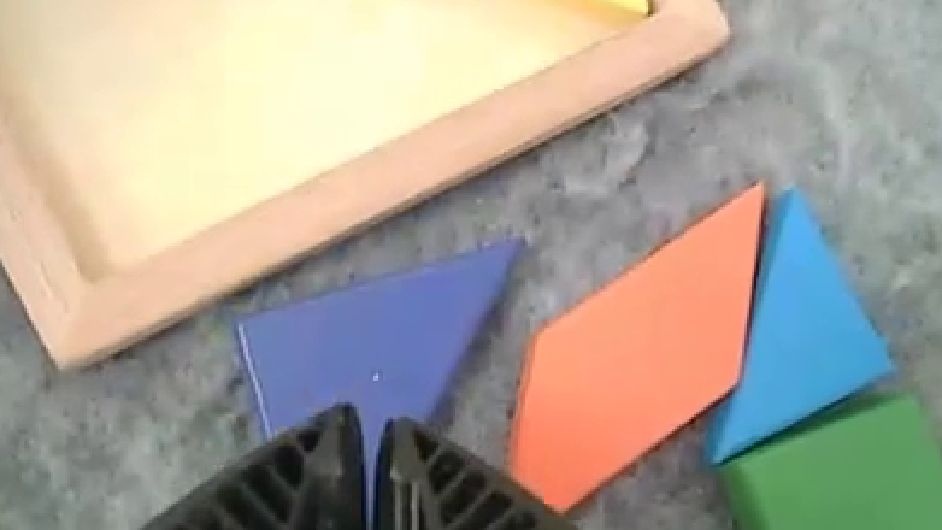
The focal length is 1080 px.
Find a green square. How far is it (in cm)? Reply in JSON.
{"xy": [851, 528], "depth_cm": 17.6}
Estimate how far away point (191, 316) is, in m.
0.173
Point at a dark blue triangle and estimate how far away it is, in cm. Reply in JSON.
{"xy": [377, 348], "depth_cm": 17.0}
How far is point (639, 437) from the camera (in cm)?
17.4
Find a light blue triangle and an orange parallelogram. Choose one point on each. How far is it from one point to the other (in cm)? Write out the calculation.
Light blue triangle: at (803, 326), depth: about 18.1 cm
Orange parallelogram: at (644, 352), depth: about 17.6 cm
Offset in the image plane: about 2.8 cm
Depth offset = 18.1 - 17.6 = 0.5 cm
Distance = sqrt(offset in the image plane^2 + depth offset^2) = sqrt(2.8^2 + 0.5^2) = 2.8 cm
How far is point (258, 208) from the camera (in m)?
0.172
